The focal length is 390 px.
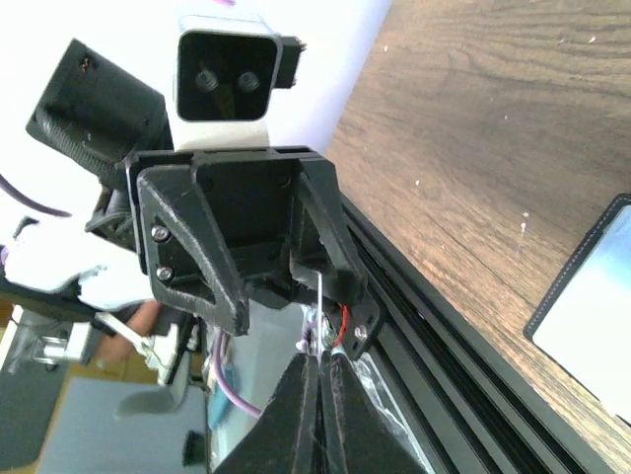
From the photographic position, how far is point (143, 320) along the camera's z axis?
4.609ft

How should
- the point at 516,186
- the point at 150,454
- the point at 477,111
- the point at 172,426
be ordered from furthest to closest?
the point at 172,426
the point at 150,454
the point at 477,111
the point at 516,186

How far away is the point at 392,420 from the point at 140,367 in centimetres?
368.2

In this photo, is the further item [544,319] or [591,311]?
[544,319]

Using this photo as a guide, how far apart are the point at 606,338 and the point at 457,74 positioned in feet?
0.94

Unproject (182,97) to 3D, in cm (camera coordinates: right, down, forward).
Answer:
(-5.6, -6.0, 16.4)

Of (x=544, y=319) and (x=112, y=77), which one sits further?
(x=544, y=319)

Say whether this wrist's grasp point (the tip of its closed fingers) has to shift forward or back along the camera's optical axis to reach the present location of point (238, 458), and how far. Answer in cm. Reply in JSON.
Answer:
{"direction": "back", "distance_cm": 4.4}

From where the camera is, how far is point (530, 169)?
28.3cm

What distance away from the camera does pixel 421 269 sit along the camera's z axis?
36.2 cm

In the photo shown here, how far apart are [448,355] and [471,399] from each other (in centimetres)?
4.0

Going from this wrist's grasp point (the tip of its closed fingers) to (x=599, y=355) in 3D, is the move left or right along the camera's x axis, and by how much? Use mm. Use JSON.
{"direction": "right", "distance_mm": 151}

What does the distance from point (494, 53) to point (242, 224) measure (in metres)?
0.30

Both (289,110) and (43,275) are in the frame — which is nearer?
(43,275)

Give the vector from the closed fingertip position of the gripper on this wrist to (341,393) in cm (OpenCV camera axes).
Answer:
(0.4, -0.6, -2.5)

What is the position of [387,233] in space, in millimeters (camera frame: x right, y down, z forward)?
(82, -4, 427)

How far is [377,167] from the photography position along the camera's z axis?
1.590 ft

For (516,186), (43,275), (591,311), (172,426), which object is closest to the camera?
(591,311)

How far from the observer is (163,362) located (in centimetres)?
131.0

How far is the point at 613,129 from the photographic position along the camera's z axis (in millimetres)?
237

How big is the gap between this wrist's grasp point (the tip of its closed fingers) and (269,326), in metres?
0.59

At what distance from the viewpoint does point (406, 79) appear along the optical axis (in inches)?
18.77

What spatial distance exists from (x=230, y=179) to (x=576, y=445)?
237mm

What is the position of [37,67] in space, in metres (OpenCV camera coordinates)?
(-0.392, -0.240, 0.541)

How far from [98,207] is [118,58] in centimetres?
37.0

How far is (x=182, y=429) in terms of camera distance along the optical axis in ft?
10.65

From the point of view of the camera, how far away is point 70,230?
34.5 centimetres
